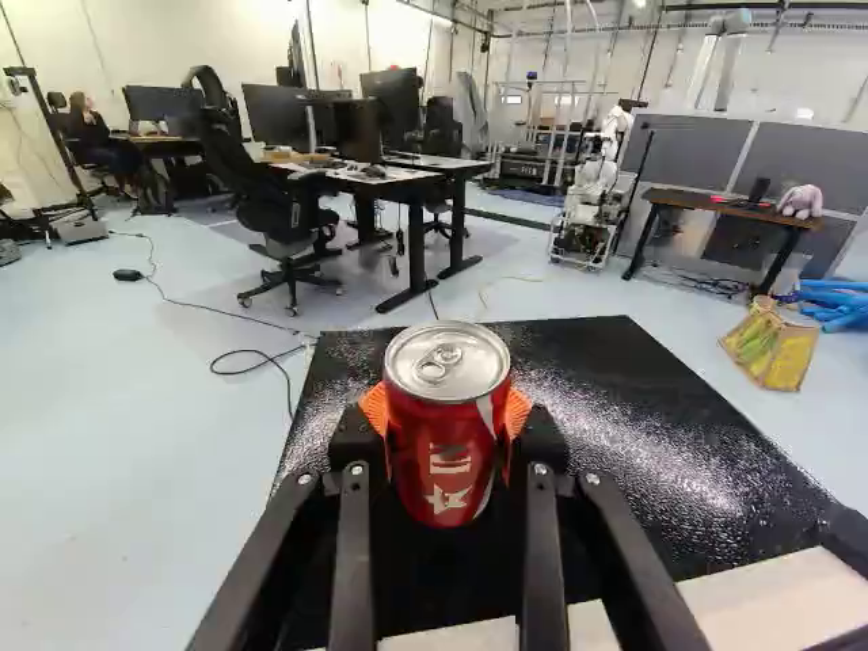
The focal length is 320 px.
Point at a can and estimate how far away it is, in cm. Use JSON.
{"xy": [438, 437], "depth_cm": 14.3}
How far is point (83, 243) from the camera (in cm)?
291.2
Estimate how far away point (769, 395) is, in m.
1.600
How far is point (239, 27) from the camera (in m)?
4.185
